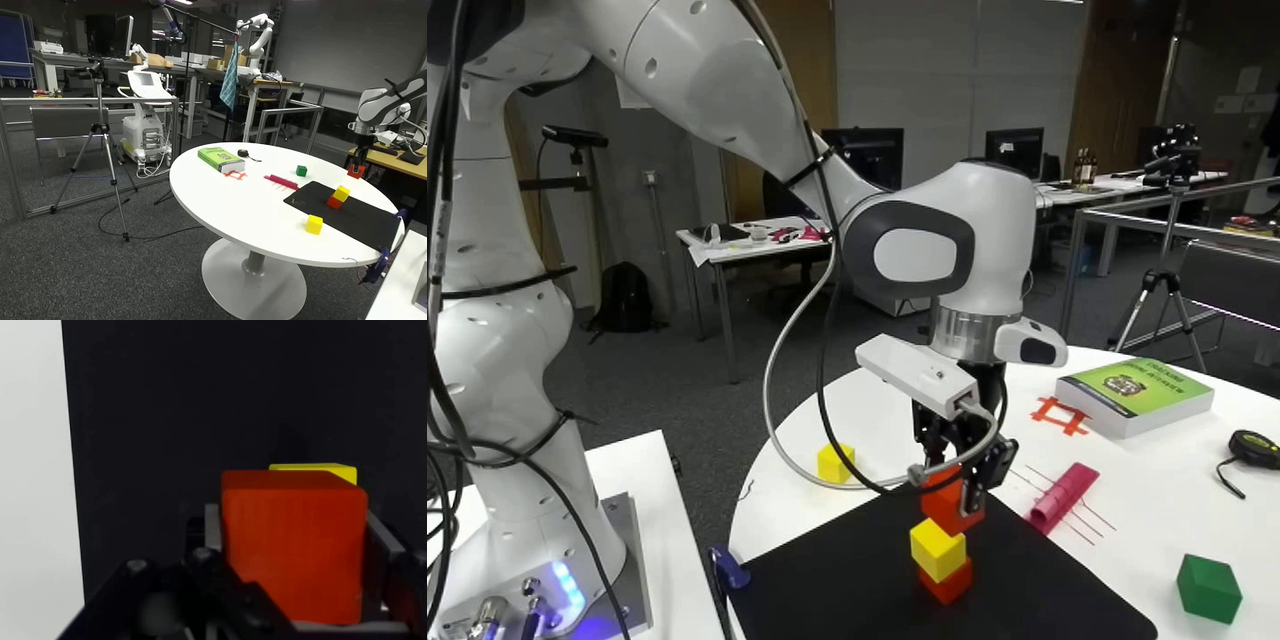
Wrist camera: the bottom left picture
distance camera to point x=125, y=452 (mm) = 382
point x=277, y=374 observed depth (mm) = 361
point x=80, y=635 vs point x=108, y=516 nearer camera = point x=80, y=635
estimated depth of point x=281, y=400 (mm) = 366
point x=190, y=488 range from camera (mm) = 385
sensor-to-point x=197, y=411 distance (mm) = 371
